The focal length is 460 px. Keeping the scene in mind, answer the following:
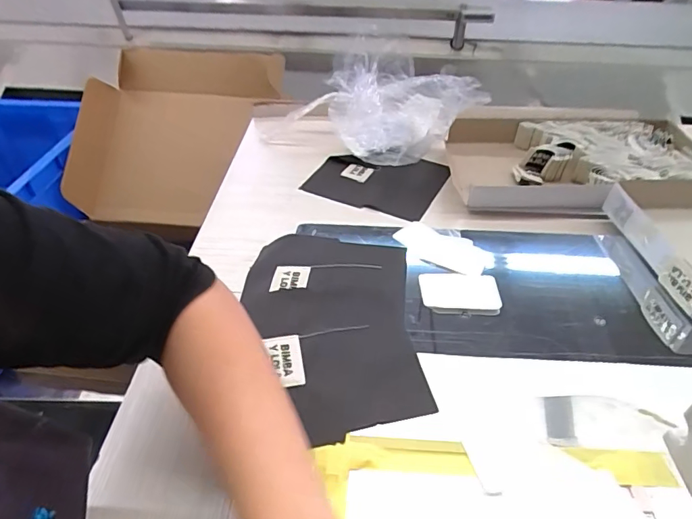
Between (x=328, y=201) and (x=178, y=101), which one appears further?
(x=178, y=101)

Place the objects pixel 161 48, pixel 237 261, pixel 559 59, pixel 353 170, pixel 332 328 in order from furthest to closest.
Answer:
pixel 559 59, pixel 161 48, pixel 353 170, pixel 237 261, pixel 332 328

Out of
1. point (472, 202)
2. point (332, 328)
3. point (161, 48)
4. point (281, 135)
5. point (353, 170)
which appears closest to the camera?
point (332, 328)

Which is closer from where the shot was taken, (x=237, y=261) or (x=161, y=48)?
(x=237, y=261)

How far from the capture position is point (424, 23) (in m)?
1.063

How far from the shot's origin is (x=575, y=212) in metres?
0.561

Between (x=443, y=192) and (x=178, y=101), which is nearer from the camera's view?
(x=443, y=192)

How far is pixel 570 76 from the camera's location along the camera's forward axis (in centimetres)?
113.5

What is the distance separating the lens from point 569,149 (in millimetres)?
623

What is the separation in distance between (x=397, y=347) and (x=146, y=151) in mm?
651

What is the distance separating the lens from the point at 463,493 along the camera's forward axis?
0.308 m

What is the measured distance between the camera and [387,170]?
0.616 metres

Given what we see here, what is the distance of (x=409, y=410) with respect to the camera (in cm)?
35.4

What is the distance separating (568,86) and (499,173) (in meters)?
0.706

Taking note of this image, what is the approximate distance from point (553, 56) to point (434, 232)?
32.11 inches

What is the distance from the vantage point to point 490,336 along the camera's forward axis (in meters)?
0.407

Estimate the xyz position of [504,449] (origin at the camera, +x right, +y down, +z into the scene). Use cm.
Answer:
(11.3, 13.5, 32.9)

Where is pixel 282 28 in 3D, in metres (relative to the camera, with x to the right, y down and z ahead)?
(-0.143, -0.524, 1.050)

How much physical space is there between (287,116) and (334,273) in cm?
33.9

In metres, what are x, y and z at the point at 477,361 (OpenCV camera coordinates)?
(0.110, 0.085, 0.387)

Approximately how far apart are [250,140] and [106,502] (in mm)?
519

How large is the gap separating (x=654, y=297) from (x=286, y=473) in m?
0.409

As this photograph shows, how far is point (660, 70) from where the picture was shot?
1108mm
